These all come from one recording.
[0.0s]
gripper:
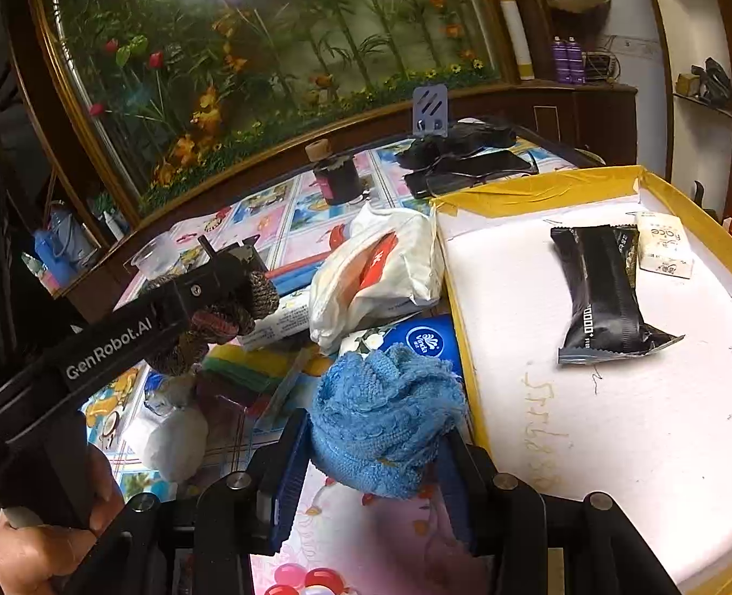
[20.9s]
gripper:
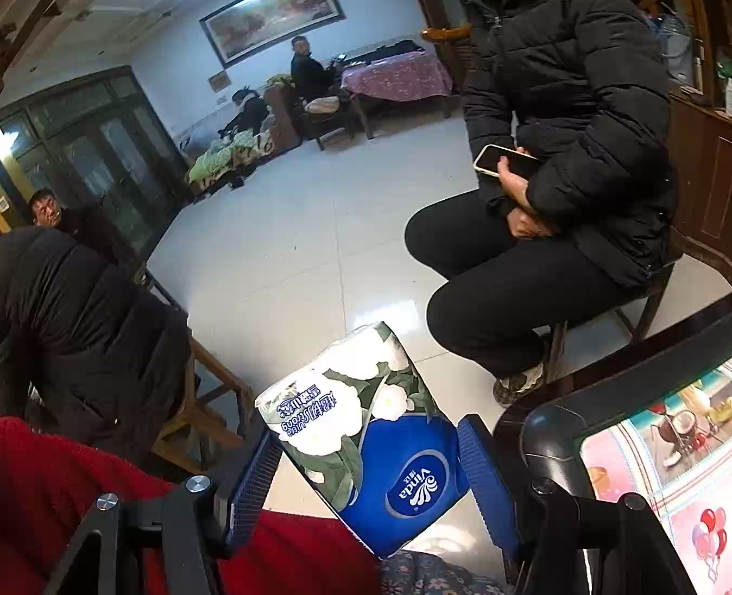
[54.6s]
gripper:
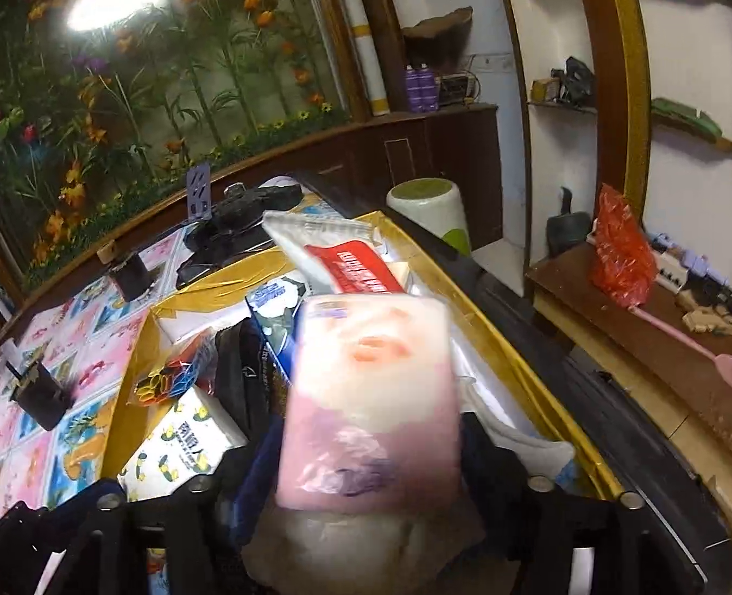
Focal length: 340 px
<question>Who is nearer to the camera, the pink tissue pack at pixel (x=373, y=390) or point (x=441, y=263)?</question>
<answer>The pink tissue pack at pixel (x=373, y=390).</answer>
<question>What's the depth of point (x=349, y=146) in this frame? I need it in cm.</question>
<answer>133.6 cm.</answer>
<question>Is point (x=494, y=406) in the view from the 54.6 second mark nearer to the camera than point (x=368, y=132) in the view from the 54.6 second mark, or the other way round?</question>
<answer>Point (x=494, y=406) in the view from the 54.6 second mark.</answer>
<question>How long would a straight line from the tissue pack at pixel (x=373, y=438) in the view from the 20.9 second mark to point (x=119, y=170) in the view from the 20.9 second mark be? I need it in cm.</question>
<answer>452.6 cm.</answer>
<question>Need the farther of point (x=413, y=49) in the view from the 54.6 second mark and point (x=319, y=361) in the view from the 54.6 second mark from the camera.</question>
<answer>Point (x=413, y=49) in the view from the 54.6 second mark.</answer>
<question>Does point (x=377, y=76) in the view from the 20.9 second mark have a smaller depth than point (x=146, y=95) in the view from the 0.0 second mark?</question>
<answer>No.</answer>
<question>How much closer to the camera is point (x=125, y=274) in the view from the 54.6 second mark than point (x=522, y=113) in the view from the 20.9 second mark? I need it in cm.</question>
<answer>16.1 cm.</answer>
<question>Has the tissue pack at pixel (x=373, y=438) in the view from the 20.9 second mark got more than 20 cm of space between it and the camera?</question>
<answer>No.</answer>
